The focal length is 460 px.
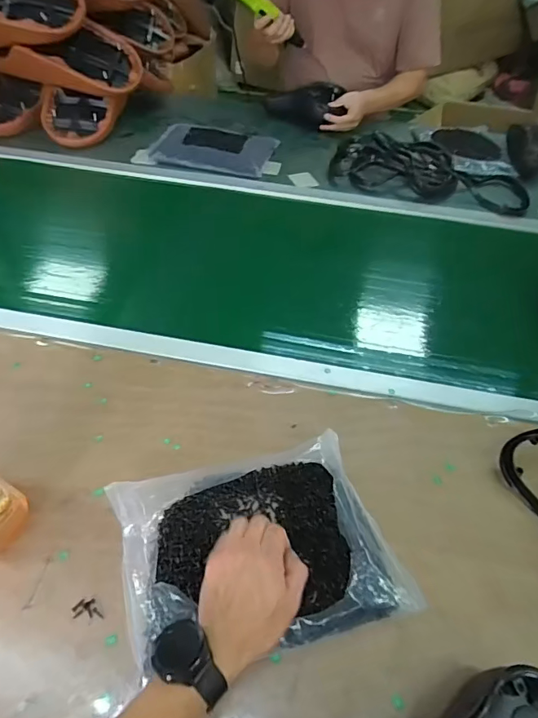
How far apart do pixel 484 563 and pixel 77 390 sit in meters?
0.583

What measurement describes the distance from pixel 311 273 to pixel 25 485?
2.779 ft

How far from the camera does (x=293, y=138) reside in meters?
1.354

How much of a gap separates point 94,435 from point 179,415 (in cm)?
11.6

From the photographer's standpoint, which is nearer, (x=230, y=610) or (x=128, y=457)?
(x=230, y=610)

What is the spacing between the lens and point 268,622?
40.5cm

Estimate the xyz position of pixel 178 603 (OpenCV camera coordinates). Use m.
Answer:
(-0.090, 0.243, 0.453)

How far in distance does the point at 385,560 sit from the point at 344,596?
0.217ft

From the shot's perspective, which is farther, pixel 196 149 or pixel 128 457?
pixel 196 149

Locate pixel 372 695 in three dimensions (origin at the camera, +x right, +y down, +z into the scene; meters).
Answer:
(0.101, 0.328, 0.444)

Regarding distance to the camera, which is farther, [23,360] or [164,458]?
[23,360]

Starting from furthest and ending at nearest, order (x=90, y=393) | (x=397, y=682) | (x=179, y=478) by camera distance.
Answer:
(x=90, y=393) > (x=179, y=478) > (x=397, y=682)

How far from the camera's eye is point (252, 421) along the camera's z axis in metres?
0.635

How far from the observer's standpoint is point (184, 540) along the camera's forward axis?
0.516 m

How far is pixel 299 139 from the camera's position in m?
1.347

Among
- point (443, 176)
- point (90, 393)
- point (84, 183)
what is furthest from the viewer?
point (84, 183)

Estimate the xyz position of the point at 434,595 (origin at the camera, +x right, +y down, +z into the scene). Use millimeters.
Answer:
(188, 267, 515)

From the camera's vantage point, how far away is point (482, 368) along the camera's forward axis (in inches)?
28.17

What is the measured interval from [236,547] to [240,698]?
13.6cm

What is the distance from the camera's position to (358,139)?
3.960 feet

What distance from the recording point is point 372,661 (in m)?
0.457

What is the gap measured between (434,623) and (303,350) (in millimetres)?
412

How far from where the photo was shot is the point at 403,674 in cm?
45.8
